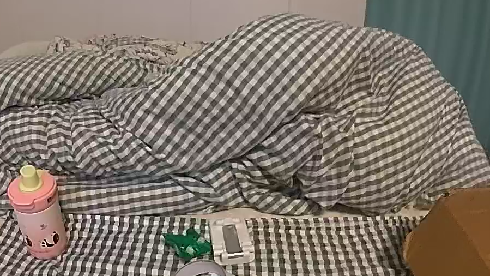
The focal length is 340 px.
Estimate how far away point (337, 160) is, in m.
0.530
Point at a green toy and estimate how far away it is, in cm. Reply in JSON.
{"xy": [186, 241], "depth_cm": 52.3}
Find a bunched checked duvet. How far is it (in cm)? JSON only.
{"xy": [197, 118], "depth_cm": 53.2}
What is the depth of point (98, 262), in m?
0.514
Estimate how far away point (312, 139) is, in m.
0.528
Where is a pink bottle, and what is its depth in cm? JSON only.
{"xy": [37, 214], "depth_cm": 47.7}
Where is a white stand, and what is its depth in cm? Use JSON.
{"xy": [231, 239], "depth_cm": 53.8}
